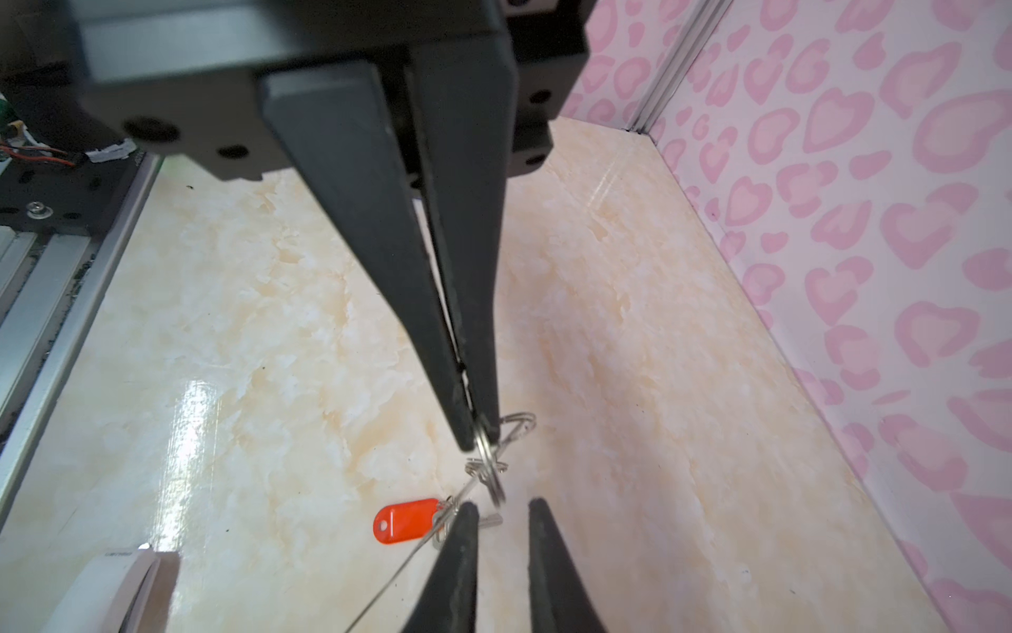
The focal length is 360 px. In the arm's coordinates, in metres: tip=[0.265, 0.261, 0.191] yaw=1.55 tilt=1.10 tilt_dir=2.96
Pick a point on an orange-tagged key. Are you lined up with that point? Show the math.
Orange-tagged key: at (402, 521)
Going straight down, the gripper lands at: (420, 557)
Offset right in the picture ≈ -0.015 m
Offset up in the picture ≈ 0.020 m
Picture right, in the arm's axes = (cos(yaw), sin(yaw)) = (cos(1.55), sin(1.55)) = (0.021, 1.000)
Picture up, in the arm's axes = (-sin(yaw), cos(yaw)) = (-1.000, 0.021)
Move = offset right × picture right + offset up × picture up = -0.015 × (0.021, 1.000) + 0.020 × (-1.000, 0.021) = (-0.020, -0.015) m
New position = tip + move = (0.265, 0.261) + (-0.020, -0.015) = (0.245, 0.246) m
Distance to move = √((-0.020)² + (-0.015)²) = 0.025 m
Lined up (within 0.02 m)? 0.025 ≥ 0.02, so no
